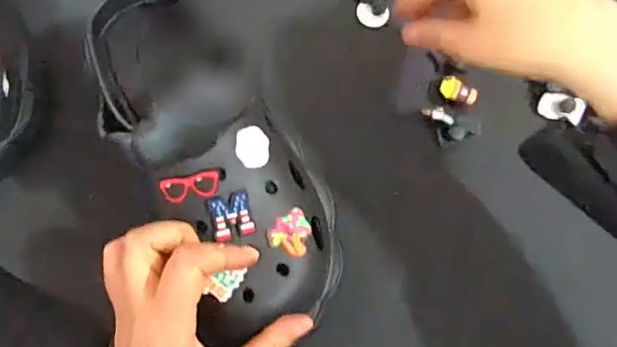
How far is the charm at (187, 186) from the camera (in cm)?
29.9
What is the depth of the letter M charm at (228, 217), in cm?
30.9
